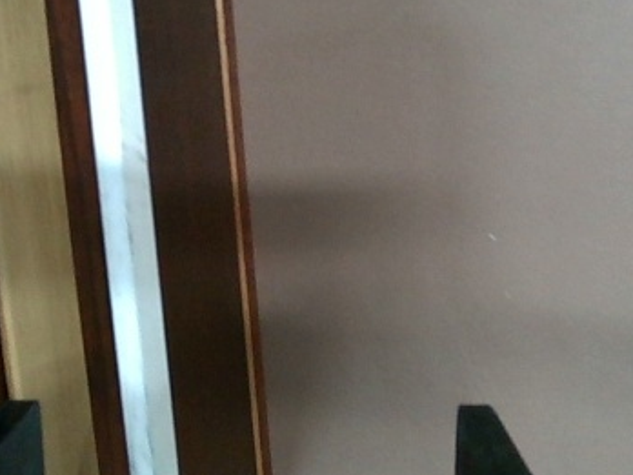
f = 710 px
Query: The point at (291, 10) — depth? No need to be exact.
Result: 12 inches or so.
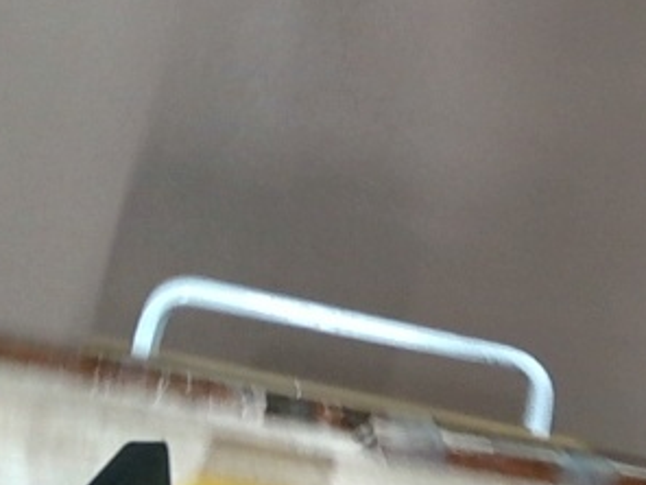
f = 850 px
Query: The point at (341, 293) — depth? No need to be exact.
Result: 20 inches or so.
